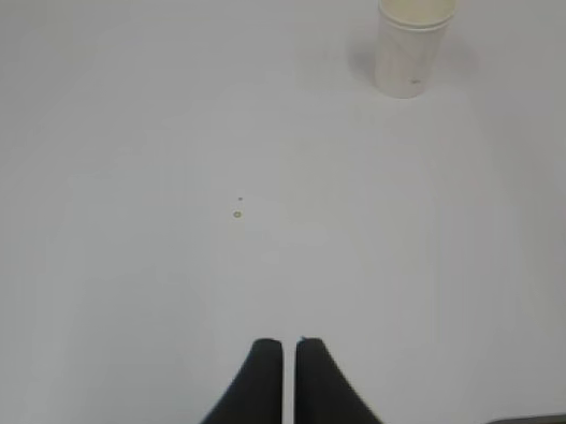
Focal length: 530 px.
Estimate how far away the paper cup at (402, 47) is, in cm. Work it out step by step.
Real size ≈ 5.6 cm
Endpoints: (377, 45), (437, 50)
Size in pixels = √((437 − 377)² + (50 − 45)²) = 60 px
Distance = focal length × real size / size in pixels = 530 × 5.6 / 60 = 49.5 cm
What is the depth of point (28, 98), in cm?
54.0
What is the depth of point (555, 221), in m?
0.45
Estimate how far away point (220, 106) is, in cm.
53.4
